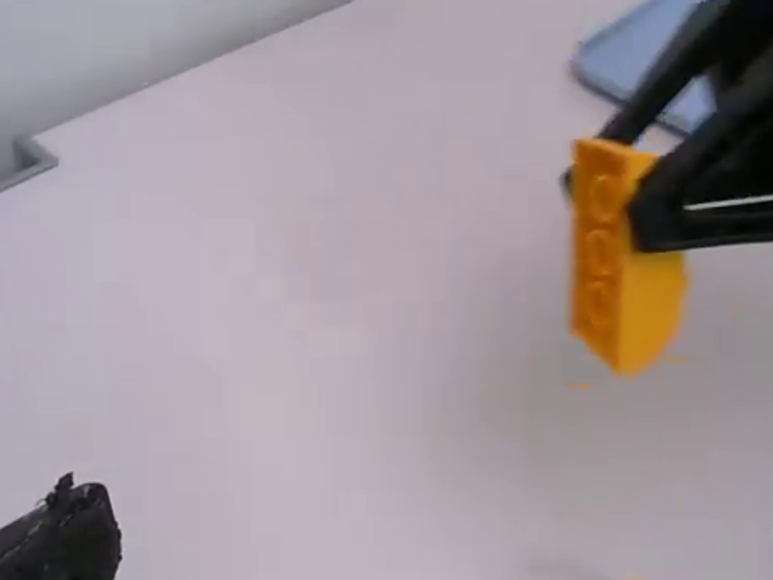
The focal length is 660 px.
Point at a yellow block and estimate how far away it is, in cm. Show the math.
Pixel: (628, 290)
Edges: (627, 374), (630, 148)
Span in the image = √((630 - 627)² + (374 - 148)²) = 226 px
True span ≈ 6.2 cm
Distance from the camera = focal length × true span / span in the image = 660 × 6.2 / 226 = 18.1 cm
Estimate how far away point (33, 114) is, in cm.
39.4
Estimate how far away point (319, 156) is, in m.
0.400
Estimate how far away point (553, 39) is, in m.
0.546
